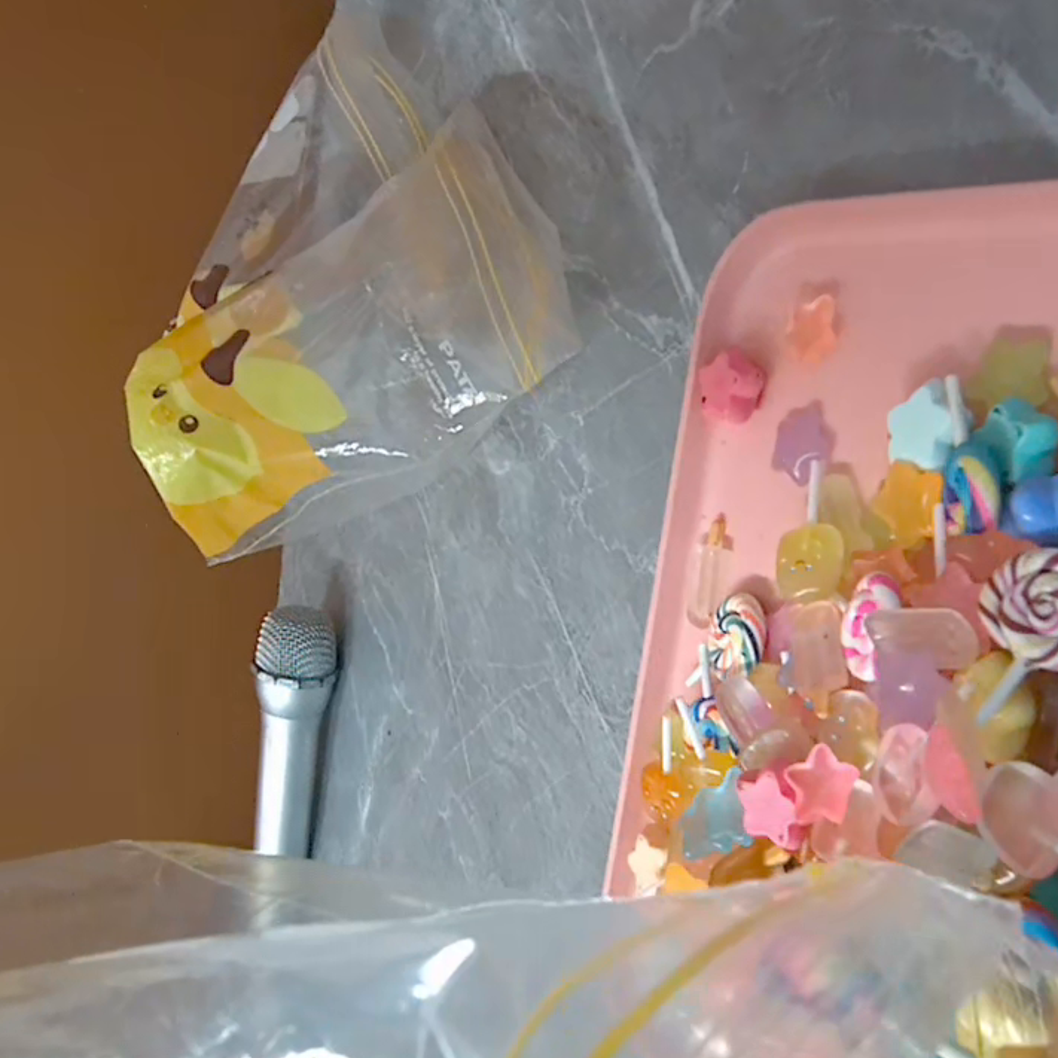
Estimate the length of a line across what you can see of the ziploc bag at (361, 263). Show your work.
Actual size ≈ 18.9 cm
Edge pixels: (141, 459), (493, 147)
Apparent size = √((493 − 141)² + (459 − 147)²) = 470 px
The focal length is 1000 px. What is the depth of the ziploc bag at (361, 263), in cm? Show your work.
Distance = focal length × actual size ÷ apparent size = 1000 × 18.9 ÷ 470 = 40.2 cm
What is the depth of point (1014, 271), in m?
0.259
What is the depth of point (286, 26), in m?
0.662
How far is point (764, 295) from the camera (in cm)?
32.8
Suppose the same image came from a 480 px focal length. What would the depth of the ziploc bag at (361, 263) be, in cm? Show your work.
Distance = focal length × actual size ÷ apparent size = 480 × 18.9 ÷ 470 = 19.3 cm
